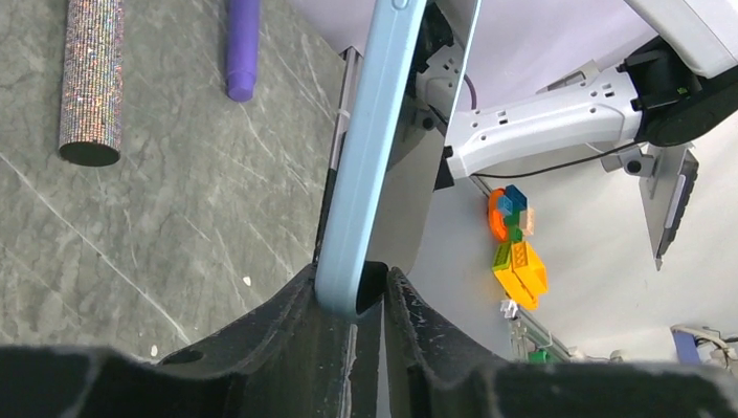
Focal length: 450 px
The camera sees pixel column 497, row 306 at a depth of 0.846 m.
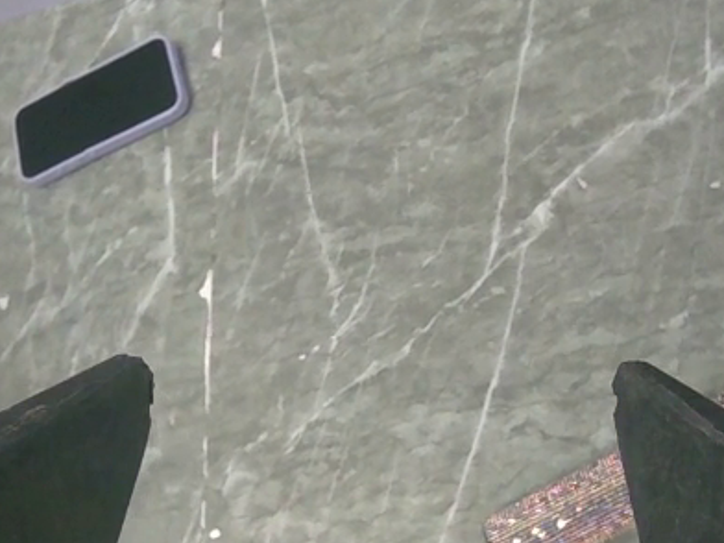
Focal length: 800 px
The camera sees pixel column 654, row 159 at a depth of 0.477 m.
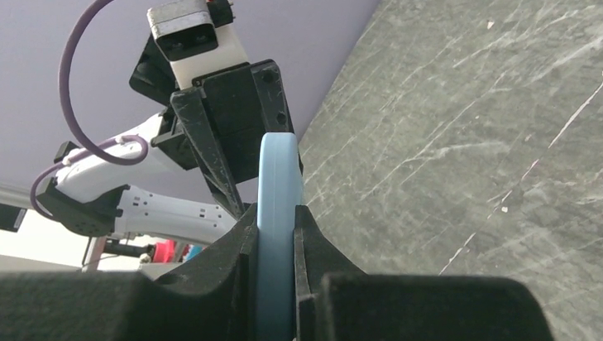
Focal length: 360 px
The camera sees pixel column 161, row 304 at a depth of 0.043 m.
